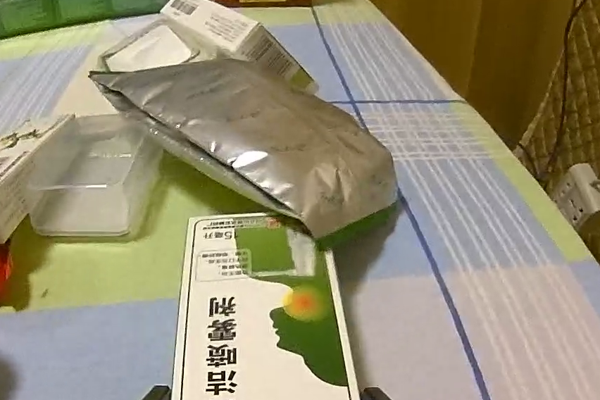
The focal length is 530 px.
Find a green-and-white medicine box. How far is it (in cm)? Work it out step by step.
Location: (269, 335)
Edges: (173, 364), (353, 364)
Size in pixels = 353 - 173 = 180 px
Physical size ~ 5.0 cm
Depth = focal length * physical size / size in pixels = 530 * 5.0 / 180 = 14.7 cm
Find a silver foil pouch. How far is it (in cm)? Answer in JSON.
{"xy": [262, 145], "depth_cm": 22.2}
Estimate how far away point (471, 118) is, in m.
0.345
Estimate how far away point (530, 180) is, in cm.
28.9
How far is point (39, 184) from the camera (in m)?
0.257
